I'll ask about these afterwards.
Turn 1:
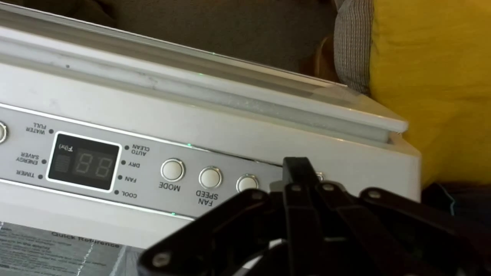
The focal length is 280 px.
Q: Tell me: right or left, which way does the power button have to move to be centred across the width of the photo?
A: Right.
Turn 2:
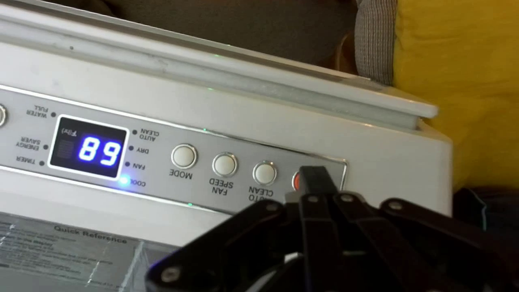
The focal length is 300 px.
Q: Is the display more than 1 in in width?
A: Yes.
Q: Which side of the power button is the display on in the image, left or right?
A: Right.
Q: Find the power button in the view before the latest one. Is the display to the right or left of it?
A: Right.
